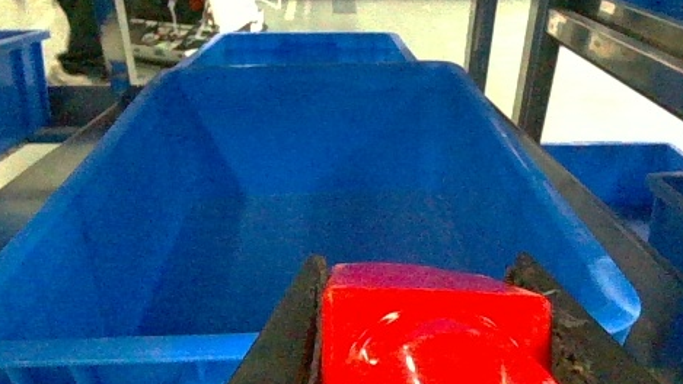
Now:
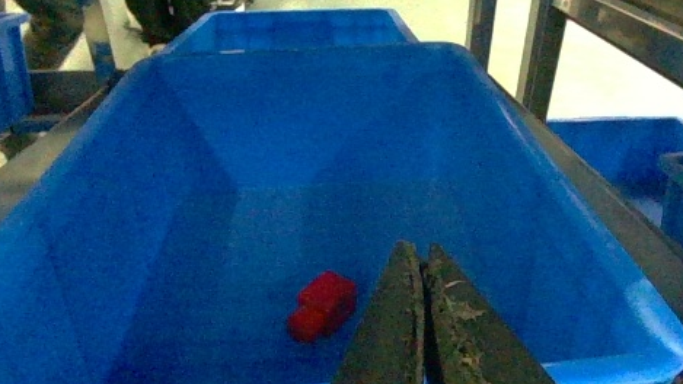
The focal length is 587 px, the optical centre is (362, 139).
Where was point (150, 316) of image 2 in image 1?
[164, 304]
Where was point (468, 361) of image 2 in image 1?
on the gripper
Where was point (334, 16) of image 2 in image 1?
[338, 38]
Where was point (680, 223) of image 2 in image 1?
[665, 237]
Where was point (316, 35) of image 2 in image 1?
[322, 56]
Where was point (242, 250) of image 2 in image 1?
[249, 249]
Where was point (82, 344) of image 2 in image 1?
[107, 318]
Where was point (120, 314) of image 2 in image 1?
[138, 299]
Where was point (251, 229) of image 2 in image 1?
[258, 230]
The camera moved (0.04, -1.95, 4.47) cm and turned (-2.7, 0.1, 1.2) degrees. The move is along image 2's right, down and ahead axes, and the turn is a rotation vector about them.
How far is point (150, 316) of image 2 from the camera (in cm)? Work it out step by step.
Match in image 1: (164, 304)
Lens distortion: small
Without the rotation = (164, 304) rotated by (2.7, -0.1, -1.2) degrees = (168, 279)
Parallax in y = 279 - 316 = -37 px
Pixels from centre = 279 - 139 = 140 px
Depth = (focal length * move down - pixels from centre * move ahead) / parallax = (587 * (-1.95) - 140 * 4.47) / (-37) = (-1144.65 - 625.8) / (-37) = -1770.45 / (-37) = 47.9 cm
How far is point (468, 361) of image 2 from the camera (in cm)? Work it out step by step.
Match in image 1: it moves with the camera, so can't triangulate
Depth: about 7.3 cm
